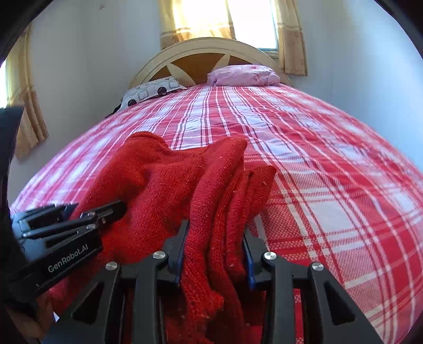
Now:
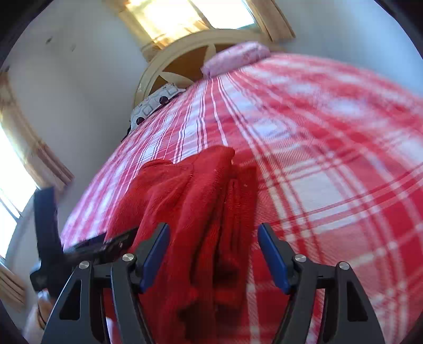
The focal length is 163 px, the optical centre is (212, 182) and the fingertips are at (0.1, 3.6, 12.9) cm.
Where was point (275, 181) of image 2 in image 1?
[293, 199]
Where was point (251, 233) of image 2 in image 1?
[272, 244]
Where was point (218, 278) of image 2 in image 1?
[236, 282]
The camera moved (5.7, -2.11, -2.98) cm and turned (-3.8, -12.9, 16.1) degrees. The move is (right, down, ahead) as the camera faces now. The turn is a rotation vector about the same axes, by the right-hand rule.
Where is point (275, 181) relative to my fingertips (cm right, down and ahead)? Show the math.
Match in image 1: (293, 199)
Lens distortion: too large to triangulate
Estimated depth ~ 17.2 cm
Right of the camera ~ 6.9 cm
Down from the camera ~ -0.1 cm
Offset = (right, down, depth) - fingertips = (6.9, -0.1, 17.2) - (0.1, 3.6, 12.9) = (6.8, -3.7, 4.3) cm
Would the fingertips close on that exact spot? no
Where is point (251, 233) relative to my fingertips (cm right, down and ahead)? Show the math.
Match in image 1: (272, 244)
Lens distortion: too large to triangulate
Estimated depth ~ 14.1 cm
Right of the camera ~ 3.5 cm
Down from the camera ~ 4.7 cm
Offset = (right, down, depth) - fingertips = (3.5, 4.7, 14.1) - (0.1, 3.6, 12.9) = (3.4, 1.1, 1.2) cm
Would the fingertips close on that exact spot? maybe
